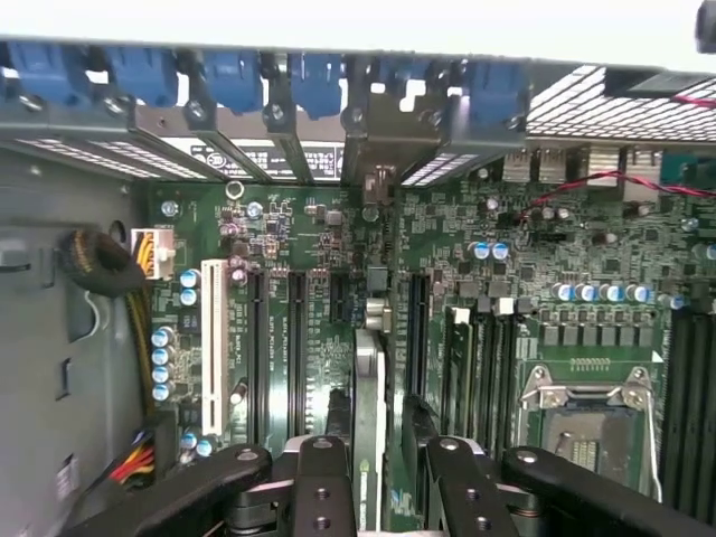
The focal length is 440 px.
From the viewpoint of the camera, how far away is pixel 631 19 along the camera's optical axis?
0.242 ft

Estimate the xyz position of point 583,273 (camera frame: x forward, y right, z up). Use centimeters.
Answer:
(23.2, 12.0, 0.0)

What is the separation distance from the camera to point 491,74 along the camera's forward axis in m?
0.10

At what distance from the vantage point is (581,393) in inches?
9.22

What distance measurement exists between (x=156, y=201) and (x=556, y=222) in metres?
0.20

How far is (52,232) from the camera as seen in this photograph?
15.6cm

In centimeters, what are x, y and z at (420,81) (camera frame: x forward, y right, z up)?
(11.3, 1.6, 4.9)

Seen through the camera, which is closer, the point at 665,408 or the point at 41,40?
the point at 41,40

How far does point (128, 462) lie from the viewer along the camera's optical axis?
19.0cm

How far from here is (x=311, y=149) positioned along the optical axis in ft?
0.44

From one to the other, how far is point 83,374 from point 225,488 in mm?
124

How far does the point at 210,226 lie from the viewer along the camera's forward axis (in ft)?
0.72

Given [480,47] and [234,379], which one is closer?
[480,47]

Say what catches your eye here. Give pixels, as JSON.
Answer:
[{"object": "gpu", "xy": [368, 382]}]

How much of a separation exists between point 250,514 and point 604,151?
0.663ft

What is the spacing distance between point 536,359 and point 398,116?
0.559 ft

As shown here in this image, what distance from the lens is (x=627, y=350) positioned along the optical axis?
0.24 metres

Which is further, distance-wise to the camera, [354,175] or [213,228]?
[213,228]
